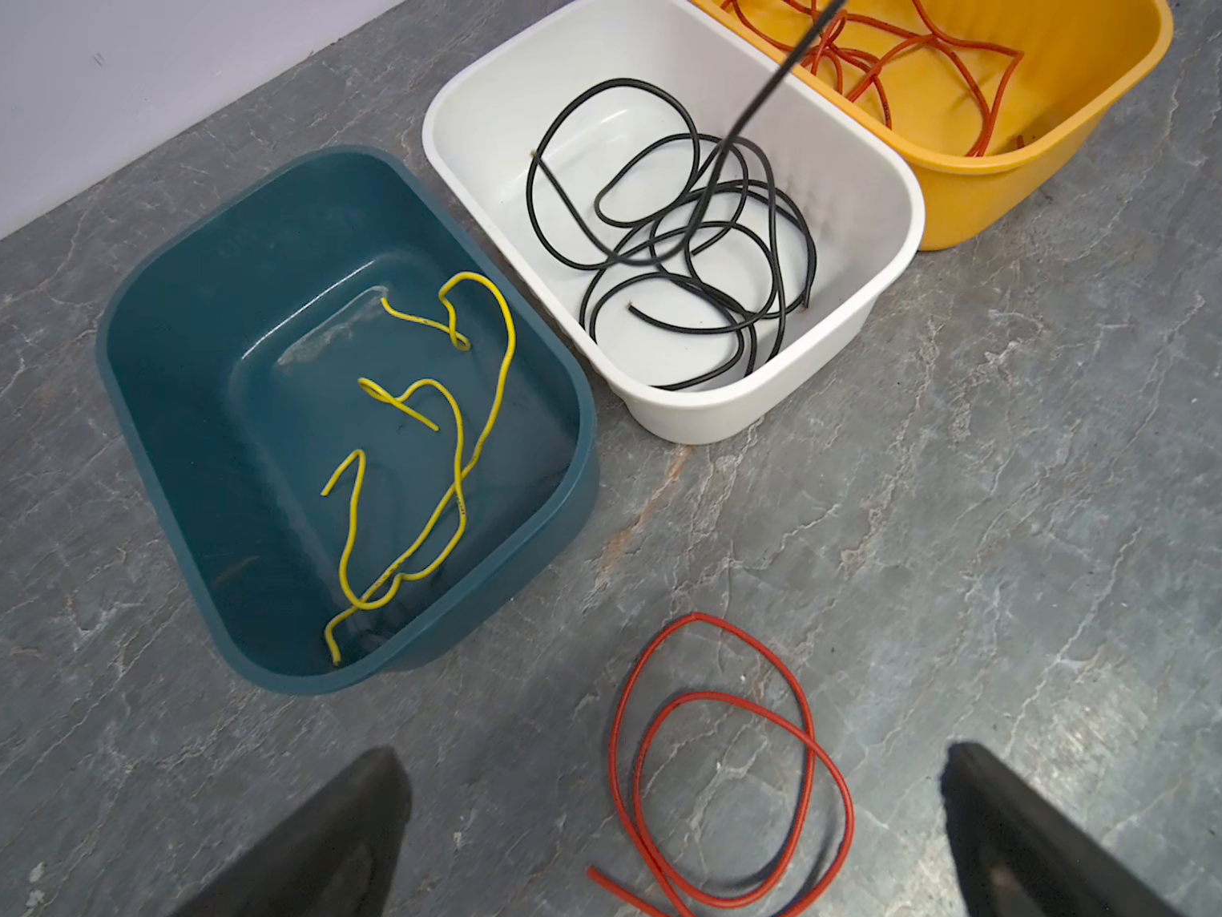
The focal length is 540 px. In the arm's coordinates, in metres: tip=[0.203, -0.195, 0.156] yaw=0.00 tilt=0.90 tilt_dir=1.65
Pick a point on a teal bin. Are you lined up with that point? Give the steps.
Teal bin: pixel (165, 433)
Where the gripper would land, going straight down: (691, 757)
Error right in the image ≈ -0.235 m
Error up in the image ≈ 0.126 m
Image right, in the arm's axes = (cos(yaw), sin(yaw)) = (cos(0.00), sin(0.00)) = (1.000, 0.000)
Image up, in the arm's axes = (-sin(yaw), cos(yaw)) = (0.000, 1.000)
Move = error right * image right + error up * image up = -0.235 * (1.000, 0.000) + 0.126 * (0.000, 1.000) = (-0.235, 0.126) m
Target = tip + move = (0.203, -0.195) + (-0.235, 0.126) = (-0.032, -0.069) m
Distance to move = sqrt((-0.235)^2 + 0.126^2) = 0.267 m
Lined up (within 0.02 m)? 0.267 >= 0.02, so no
